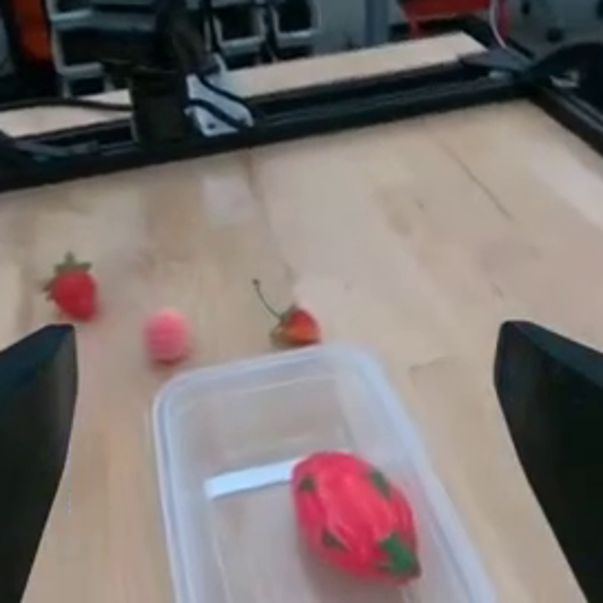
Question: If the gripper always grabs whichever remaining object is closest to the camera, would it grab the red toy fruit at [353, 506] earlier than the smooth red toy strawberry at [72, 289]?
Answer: yes

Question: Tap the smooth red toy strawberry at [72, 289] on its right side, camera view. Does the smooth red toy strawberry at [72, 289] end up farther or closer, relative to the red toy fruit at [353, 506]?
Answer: farther

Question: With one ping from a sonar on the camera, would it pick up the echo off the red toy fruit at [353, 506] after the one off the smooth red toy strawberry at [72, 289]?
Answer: no

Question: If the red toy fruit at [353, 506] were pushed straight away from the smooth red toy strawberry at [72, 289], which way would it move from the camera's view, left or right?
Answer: right

